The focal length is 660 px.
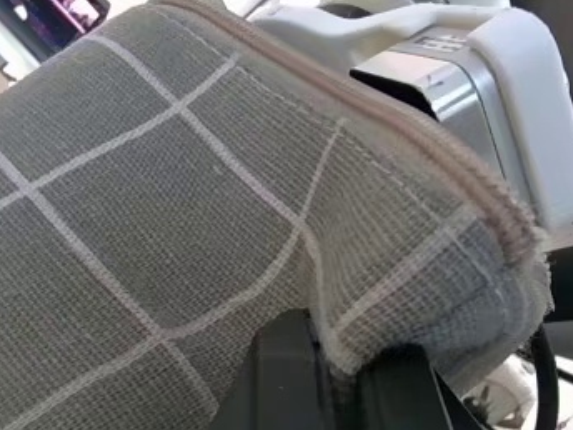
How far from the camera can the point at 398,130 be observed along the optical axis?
0.096 meters

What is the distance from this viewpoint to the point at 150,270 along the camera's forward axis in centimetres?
11.1

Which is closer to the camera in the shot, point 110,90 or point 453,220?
point 453,220

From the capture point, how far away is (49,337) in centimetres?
10.2

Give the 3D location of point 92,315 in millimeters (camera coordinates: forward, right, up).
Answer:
(104, -31, -16)

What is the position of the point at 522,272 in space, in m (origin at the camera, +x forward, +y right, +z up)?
(0.083, 0.030, -0.007)

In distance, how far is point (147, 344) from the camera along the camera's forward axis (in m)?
0.102

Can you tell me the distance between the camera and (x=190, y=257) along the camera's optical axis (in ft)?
0.370

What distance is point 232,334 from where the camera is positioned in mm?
101

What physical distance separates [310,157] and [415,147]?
0.024 metres

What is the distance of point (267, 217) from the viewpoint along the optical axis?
0.112m

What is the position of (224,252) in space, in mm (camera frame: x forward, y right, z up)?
(112, -11, -7)

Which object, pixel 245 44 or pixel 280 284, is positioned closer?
pixel 280 284

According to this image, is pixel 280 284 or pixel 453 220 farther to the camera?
pixel 280 284

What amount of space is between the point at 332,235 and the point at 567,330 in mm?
277

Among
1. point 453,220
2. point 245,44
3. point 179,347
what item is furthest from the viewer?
point 245,44

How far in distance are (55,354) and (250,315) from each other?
1.22 inches

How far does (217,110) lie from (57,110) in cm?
3.7

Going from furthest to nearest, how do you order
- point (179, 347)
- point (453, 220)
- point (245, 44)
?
point (245, 44) > point (179, 347) > point (453, 220)

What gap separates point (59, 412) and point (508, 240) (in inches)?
2.61

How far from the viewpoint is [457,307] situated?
7.7 cm

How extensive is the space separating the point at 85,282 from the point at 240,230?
2.8cm

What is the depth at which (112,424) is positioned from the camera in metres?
0.091
